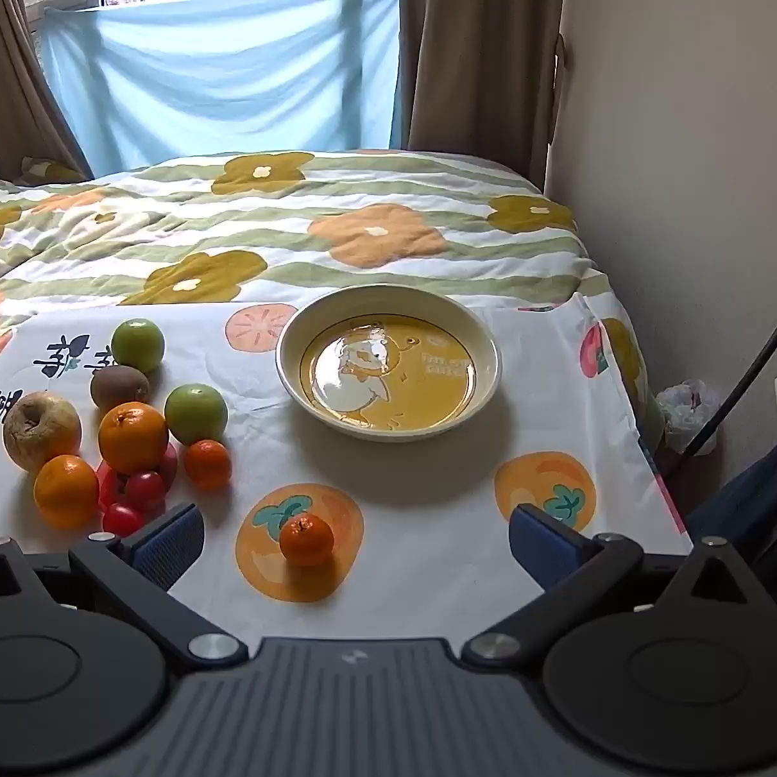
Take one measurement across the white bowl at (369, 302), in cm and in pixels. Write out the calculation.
Physical span ≈ 19.8 cm
Opposite edges: (276, 349), (499, 376)
Span in the image = √((499 - 276)² + (376 - 349)²) = 225 px
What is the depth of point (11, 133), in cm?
130.1
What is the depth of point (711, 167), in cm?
65.5
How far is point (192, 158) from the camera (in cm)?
130.7
